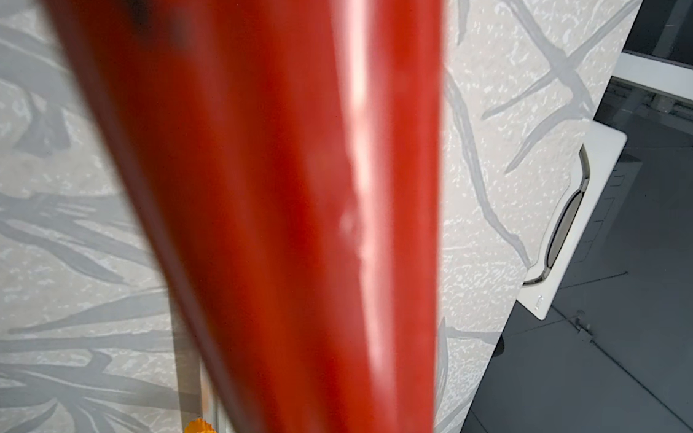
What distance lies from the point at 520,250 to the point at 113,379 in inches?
24.66

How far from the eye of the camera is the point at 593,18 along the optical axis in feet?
1.716

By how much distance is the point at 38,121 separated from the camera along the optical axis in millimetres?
348

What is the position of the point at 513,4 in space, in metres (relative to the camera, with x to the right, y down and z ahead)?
(0.190, -0.222, 0.473)

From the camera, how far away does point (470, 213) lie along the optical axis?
0.607m

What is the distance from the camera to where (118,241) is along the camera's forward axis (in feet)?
1.379

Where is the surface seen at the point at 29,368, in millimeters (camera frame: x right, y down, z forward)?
(-337, 153, 445)

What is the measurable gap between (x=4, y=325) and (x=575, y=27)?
708 millimetres

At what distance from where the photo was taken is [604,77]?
1.899 ft

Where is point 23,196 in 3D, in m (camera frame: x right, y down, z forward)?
(-0.278, -0.015, 0.369)

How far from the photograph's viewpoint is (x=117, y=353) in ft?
1.579

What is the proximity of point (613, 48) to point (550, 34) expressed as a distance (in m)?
0.122

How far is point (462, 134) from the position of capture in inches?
20.99

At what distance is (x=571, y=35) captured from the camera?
522 mm

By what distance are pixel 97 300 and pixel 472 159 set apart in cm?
47.5

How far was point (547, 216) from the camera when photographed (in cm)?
68.3

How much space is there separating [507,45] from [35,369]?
0.629 metres
